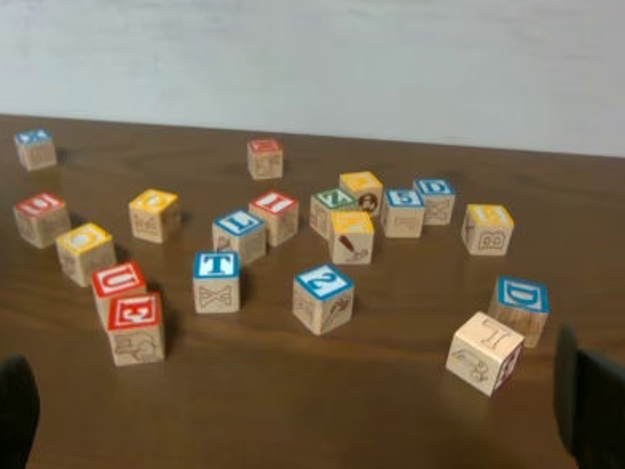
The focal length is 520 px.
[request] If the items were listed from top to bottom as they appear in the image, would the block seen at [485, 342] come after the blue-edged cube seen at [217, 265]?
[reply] Yes
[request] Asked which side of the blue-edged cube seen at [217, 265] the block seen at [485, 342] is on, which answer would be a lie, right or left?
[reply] Left
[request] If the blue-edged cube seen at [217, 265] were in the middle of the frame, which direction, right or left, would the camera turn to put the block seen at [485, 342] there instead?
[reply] Right
